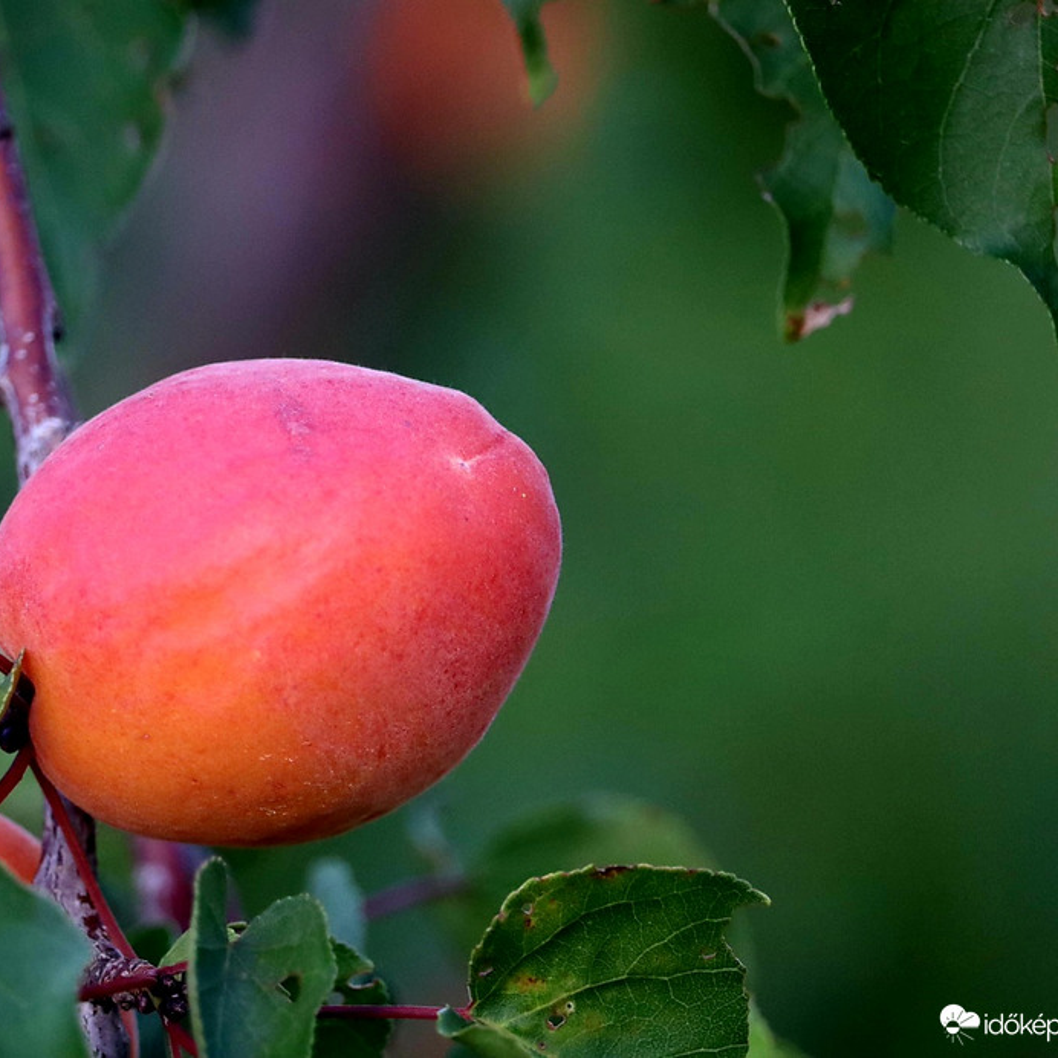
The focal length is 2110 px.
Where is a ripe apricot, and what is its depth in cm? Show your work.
Position in the image: (274, 598)
Opposite edges: (31, 675), (554, 503)
Apparent size = √((554 − 31)² + (675 − 503)²) = 551 px
Real size ≈ 5.0 cm
Depth = focal length × real size / apparent size = 2110 × 5.0 / 551 = 19.1 cm
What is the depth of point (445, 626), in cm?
19.1
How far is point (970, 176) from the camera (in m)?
0.200
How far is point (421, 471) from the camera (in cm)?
19.4
